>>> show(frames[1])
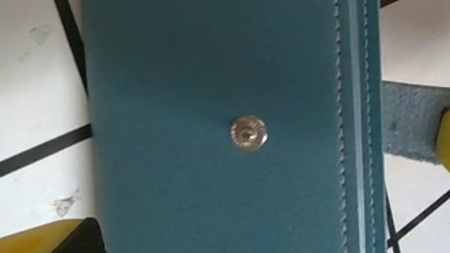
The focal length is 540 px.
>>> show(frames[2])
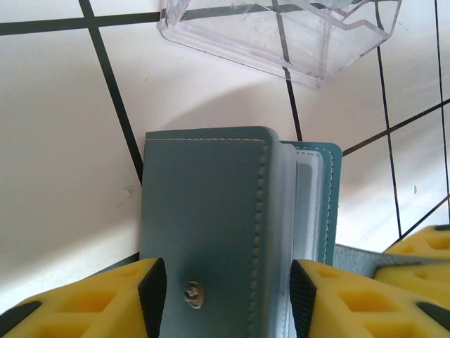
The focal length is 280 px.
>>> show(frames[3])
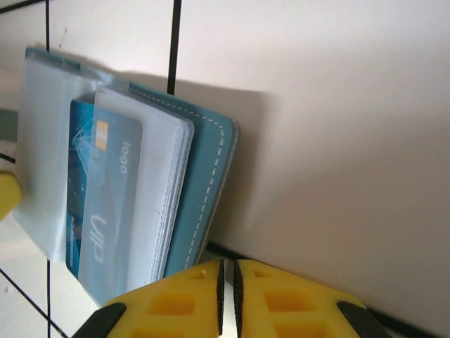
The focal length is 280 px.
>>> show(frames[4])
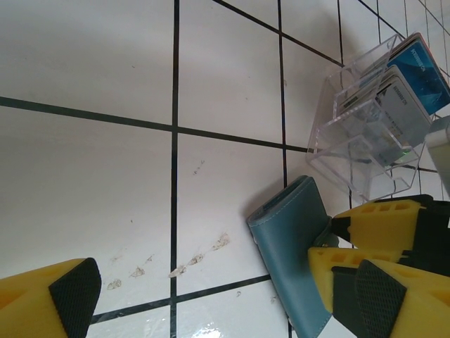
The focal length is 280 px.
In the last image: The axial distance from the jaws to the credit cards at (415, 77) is 18.8 cm.
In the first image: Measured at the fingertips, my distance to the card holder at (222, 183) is 4.9 cm.
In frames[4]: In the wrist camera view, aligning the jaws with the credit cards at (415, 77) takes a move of 16.8 cm right and 3.7 cm up.
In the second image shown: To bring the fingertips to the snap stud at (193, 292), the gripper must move 1.2 cm left, 0.7 cm down and 0.3 cm back.
